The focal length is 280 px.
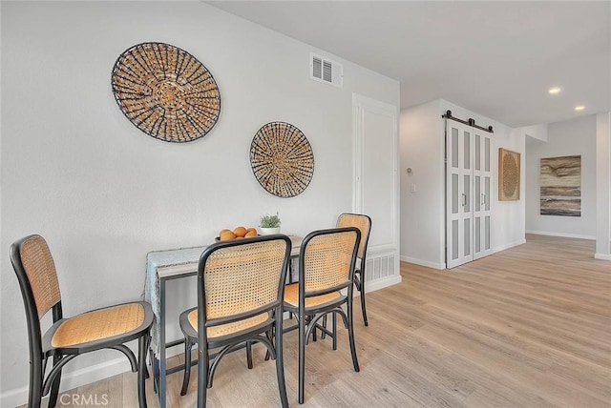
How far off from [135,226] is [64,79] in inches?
37.0

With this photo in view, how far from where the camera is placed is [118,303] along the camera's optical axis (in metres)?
1.77

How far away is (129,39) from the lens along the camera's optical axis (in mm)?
1791

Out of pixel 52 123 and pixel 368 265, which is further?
pixel 368 265

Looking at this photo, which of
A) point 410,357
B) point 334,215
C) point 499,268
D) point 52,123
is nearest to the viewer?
point 52,123

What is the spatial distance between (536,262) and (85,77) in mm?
6138

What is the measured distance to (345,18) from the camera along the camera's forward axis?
2232mm

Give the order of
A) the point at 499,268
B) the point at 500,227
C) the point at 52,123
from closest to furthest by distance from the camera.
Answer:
1. the point at 52,123
2. the point at 499,268
3. the point at 500,227

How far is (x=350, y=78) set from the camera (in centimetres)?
298

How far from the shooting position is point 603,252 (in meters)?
4.68

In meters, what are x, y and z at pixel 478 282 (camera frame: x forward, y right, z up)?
(3.58, 2.25, -1.02)

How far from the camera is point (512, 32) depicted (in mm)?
2414

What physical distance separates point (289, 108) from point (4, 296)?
2.27 metres

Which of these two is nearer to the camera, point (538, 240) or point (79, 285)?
point (79, 285)

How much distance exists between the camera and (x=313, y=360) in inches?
75.1

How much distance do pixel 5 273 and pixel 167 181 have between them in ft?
3.11

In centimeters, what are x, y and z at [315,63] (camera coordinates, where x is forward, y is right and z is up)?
(270, 10, 138)

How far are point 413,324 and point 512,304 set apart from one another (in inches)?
49.6

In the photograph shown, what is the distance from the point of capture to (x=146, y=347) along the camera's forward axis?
1.39 m

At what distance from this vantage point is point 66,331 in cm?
132

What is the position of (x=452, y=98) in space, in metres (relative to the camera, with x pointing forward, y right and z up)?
(4.09, 2.19, 1.57)

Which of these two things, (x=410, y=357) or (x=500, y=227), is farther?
(x=500, y=227)

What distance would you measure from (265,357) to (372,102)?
2.78 m
